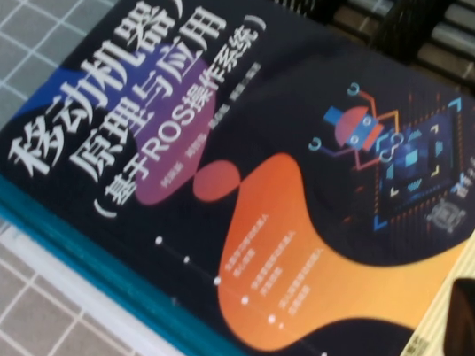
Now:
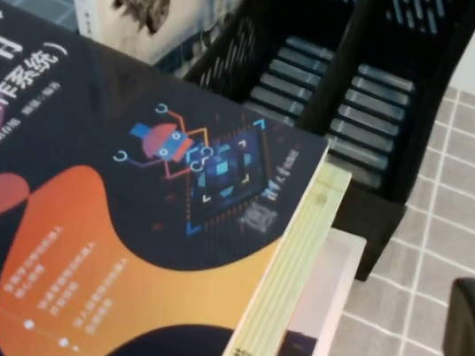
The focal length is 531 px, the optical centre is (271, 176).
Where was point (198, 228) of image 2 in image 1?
[385, 223]
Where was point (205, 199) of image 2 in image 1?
[392, 193]
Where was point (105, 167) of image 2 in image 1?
[301, 156]
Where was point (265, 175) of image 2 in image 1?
[456, 168]
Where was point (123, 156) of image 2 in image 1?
[317, 144]
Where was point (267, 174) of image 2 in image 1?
[459, 166]
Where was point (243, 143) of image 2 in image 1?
[435, 128]
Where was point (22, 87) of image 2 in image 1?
[228, 69]
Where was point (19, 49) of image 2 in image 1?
[223, 25]
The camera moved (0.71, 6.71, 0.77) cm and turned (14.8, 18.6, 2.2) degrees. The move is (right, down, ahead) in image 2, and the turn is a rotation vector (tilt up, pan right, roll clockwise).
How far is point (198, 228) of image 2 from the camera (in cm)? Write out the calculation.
In image 1: (385, 223)
Lens distortion: small
Corrected for the turn = (385, 223) rotated by (-14.8, -18.6, -2.2) degrees = (216, 366)
Disparity in y = 366 - 228 = 138 px
Pixels from centre = 366 - 176 = 190 px
Depth = (focal length * move down - pixels from centre * move ahead) / disparity = (531 * 6.71 - 190 * 0.77) / 138 = (3563.01 - 146.3) / 138 = 3416.71 / 138 = 24.8 cm
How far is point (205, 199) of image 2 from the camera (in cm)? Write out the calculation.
In image 1: (392, 193)
Lens distortion: small
Corrected for the turn = (392, 193) rotated by (-14.8, -18.6, -2.2) degrees = (221, 332)
Disparity in y = 332 - 199 = 133 px
Pixels from centre = 332 - 176 = 156 px
Depth = (focal length * move down - pixels from centre * move ahead) / disparity = (531 * 6.71 - 156 * 0.77) / 133 = (3563.01 - 120.12) / 133 = 3442.89 / 133 = 25.9 cm
